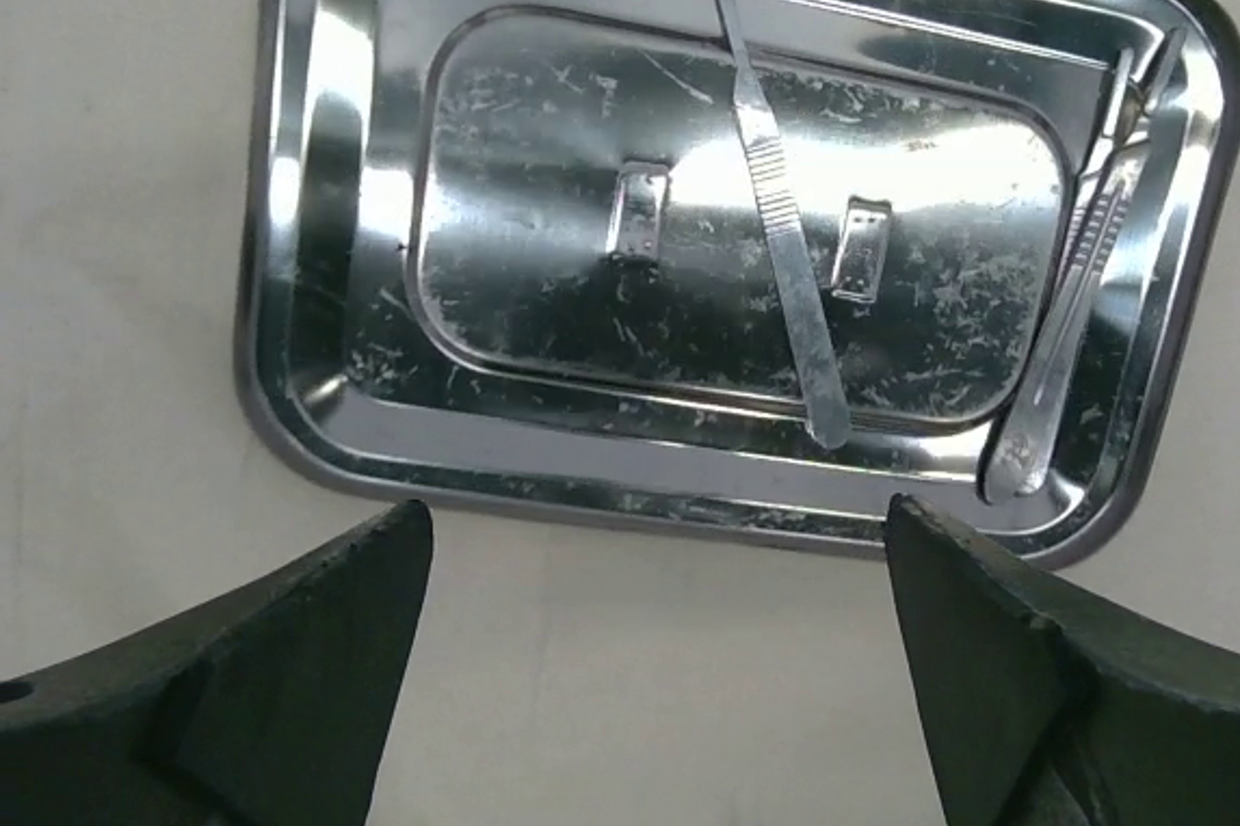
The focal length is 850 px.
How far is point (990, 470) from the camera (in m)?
0.239
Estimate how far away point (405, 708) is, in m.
0.236
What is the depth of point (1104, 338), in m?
0.234
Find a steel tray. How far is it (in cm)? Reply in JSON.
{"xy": [511, 301], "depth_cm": 21.5}
